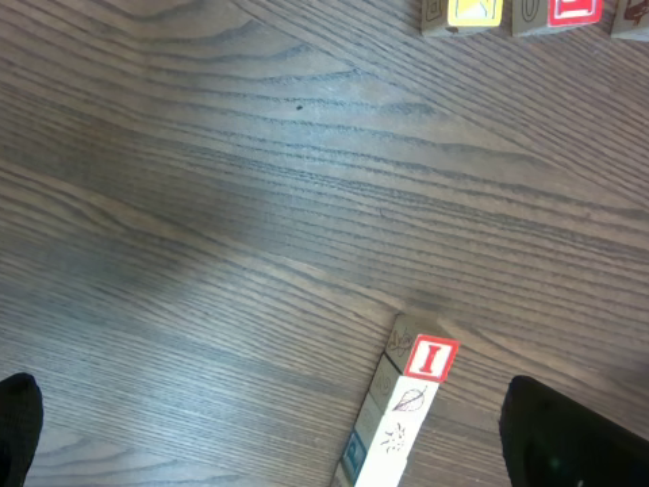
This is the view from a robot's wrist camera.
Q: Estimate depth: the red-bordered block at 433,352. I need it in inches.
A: 10.8 inches.
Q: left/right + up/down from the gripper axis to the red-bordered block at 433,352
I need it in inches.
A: Right 4.2 inches and down 4.3 inches.
